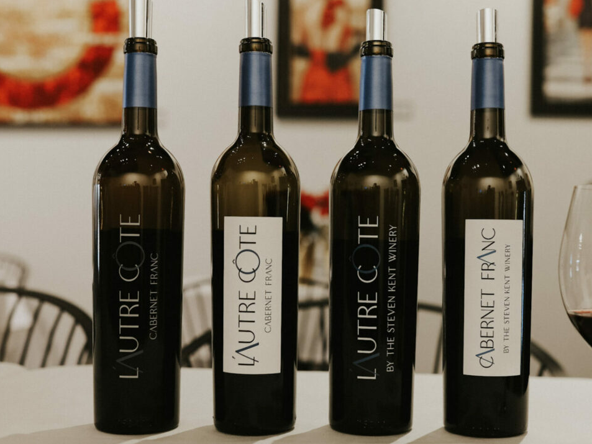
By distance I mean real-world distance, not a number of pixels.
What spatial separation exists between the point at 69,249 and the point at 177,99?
79 cm

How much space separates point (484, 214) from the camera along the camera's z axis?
1.93 ft

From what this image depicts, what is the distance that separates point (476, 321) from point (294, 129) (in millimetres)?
2375

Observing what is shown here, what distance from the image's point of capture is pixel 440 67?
9.25ft

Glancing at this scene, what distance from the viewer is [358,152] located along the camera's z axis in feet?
1.94

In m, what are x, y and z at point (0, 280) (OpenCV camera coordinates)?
(-0.99, 0.20, 2.36)

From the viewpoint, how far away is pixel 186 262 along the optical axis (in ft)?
9.51

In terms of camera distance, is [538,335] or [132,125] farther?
[538,335]

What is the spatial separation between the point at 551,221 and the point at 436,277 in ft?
1.77

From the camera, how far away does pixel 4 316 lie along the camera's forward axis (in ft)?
7.64

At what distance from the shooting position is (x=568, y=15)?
2.77 m

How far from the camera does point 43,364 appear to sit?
1174 mm

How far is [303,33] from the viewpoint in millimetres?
2852

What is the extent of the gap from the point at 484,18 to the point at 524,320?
26cm

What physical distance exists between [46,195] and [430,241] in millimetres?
1646

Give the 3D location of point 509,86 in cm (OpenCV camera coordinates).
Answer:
(87, -55, 275)

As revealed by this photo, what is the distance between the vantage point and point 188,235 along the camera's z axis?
2.90m

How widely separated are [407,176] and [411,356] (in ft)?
0.50

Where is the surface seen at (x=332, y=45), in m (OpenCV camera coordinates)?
(0.15, -0.73, 2.84)

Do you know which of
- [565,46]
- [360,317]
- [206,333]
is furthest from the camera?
[565,46]

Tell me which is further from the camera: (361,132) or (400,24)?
(400,24)

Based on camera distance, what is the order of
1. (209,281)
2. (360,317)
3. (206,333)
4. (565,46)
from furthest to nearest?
(565,46) > (209,281) > (206,333) > (360,317)

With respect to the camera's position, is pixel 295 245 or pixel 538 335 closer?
pixel 295 245
